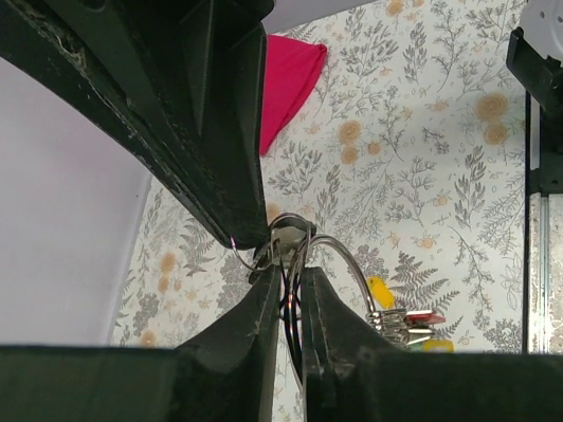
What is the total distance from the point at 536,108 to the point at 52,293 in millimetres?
816

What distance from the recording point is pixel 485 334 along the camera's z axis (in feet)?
1.450

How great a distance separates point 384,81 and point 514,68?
0.245 meters

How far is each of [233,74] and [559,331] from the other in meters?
0.433

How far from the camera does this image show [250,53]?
14.8 centimetres

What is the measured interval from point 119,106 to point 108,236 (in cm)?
79.6

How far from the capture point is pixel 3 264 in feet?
2.264

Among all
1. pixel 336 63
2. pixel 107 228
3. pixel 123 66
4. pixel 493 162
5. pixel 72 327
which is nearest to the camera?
pixel 123 66

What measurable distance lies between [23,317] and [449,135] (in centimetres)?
74.3

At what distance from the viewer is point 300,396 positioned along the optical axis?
54.2 centimetres

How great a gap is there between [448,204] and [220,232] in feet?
1.476

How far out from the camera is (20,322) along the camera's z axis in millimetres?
707

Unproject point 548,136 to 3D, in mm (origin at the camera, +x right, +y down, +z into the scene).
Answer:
(307, -85, 457)

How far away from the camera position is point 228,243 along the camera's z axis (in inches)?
5.06

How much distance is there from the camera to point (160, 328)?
28.91 inches

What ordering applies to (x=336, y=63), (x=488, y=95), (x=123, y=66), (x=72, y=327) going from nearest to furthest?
(x=123, y=66), (x=488, y=95), (x=336, y=63), (x=72, y=327)

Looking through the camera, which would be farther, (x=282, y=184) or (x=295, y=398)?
(x=282, y=184)

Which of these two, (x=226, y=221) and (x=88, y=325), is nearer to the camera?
(x=226, y=221)

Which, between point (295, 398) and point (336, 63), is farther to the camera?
point (336, 63)

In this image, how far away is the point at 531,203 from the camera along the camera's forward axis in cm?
45.8

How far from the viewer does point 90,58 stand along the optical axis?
0.362 ft

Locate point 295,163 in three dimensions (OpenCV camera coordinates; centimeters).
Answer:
(2.4, -7.8, 67.7)

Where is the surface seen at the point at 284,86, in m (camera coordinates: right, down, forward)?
(0.005, -0.219, 0.730)
